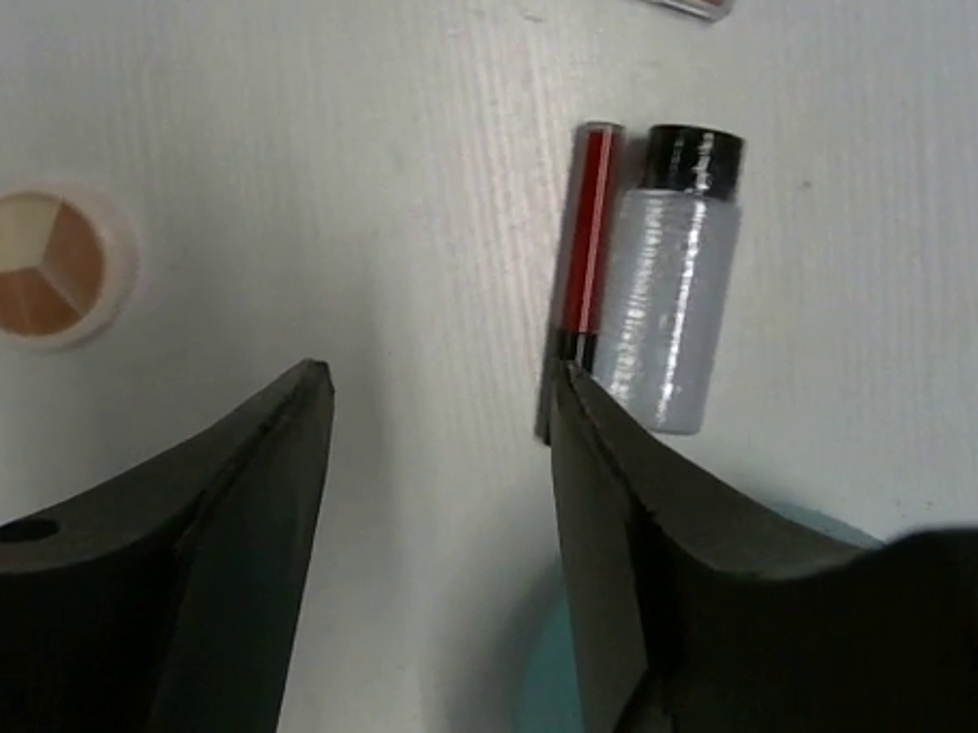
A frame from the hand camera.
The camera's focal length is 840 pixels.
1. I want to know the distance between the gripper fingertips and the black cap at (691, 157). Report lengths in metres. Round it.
roughly 0.13 metres
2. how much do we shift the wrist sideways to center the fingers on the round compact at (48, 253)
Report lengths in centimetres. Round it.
Close to 12 centimetres left.
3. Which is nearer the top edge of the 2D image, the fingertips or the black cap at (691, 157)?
The black cap at (691, 157) is nearer the top of the 2D image than the fingertips.
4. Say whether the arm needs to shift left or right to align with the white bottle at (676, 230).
right
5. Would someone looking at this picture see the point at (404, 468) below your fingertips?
Yes.
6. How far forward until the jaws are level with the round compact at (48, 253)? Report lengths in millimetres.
Roughly 76 millimetres ahead of the tips.
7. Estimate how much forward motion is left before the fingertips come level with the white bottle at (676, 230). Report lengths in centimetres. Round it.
Around 9 centimetres forward.
